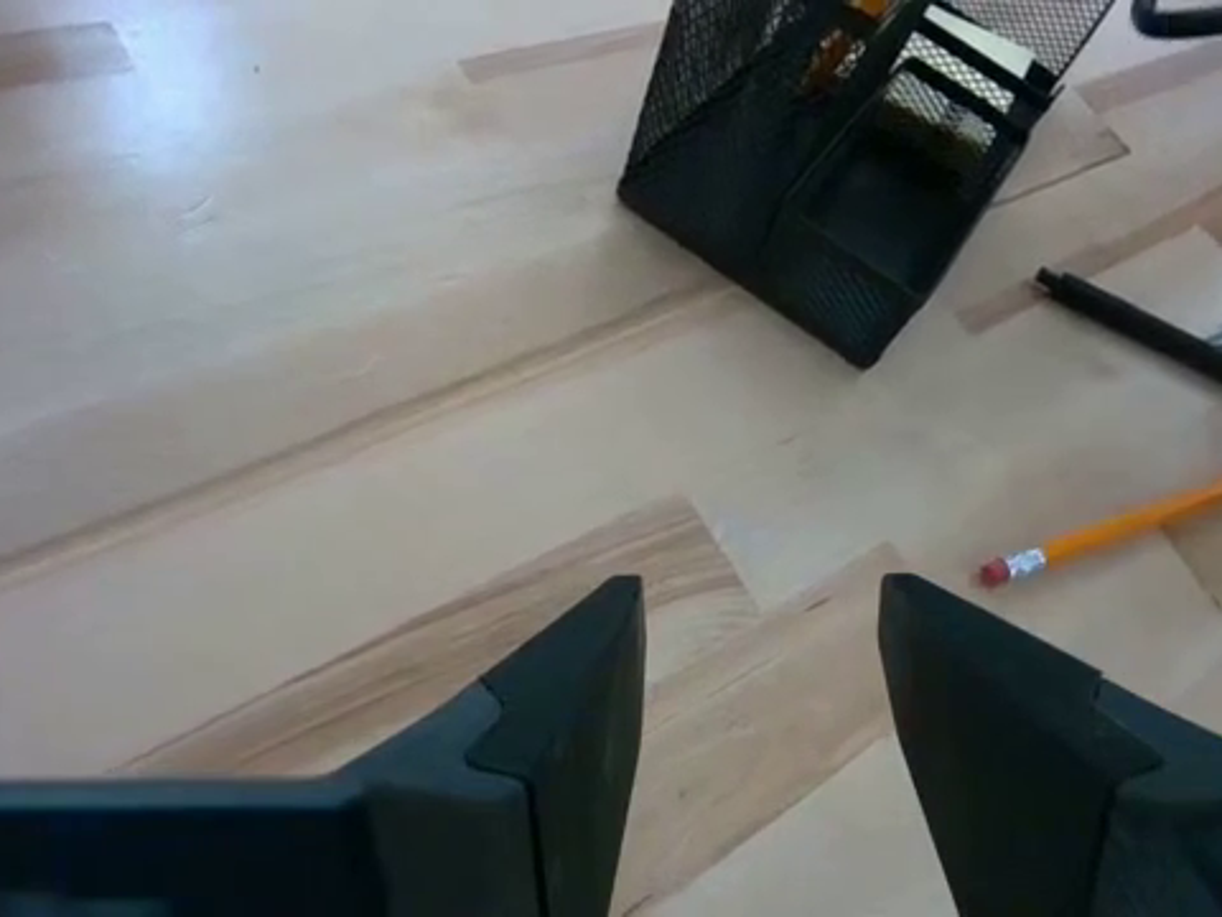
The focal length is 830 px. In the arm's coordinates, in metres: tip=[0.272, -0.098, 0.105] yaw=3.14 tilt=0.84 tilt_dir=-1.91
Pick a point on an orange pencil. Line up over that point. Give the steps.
Orange pencil: at (1019, 564)
Spot straight below the gripper: (581, 719)
Gap right in the picture ≈ 0.132 m
Gap up in the picture ≈ 0.050 m
Picture right, in the arm's axes = (cos(yaw), sin(yaw)) = (cos(3.14), sin(3.14)) = (-1.000, 0.002)
Picture up, in the arm's axes = (-sin(yaw), cos(yaw)) = (-0.002, -1.000)
Move = gap right × picture right + gap up × picture up = 0.132 × (-1.000, 0.002) + 0.050 × (-0.002, -1.000) = (-0.132, -0.050) m
New position = tip + move = (0.272, -0.098) + (-0.132, -0.050) = (0.140, -0.148) m
Length of the move = √((-0.132)² + (-0.050)²) = 0.141 m
Lined up already (within 0.02 m)? 0.141 ≥ 0.02, so no
